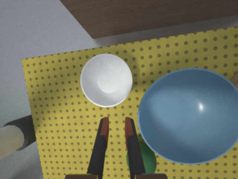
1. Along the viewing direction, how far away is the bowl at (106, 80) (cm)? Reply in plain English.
It's about 22.3 cm away.
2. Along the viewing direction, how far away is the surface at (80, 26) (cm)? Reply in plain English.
Around 84.5 cm.
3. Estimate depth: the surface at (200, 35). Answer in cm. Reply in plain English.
Close to 19.4 cm.
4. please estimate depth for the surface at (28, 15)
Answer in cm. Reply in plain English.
Depth: 89.4 cm.
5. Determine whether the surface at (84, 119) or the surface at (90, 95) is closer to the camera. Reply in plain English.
the surface at (90, 95)
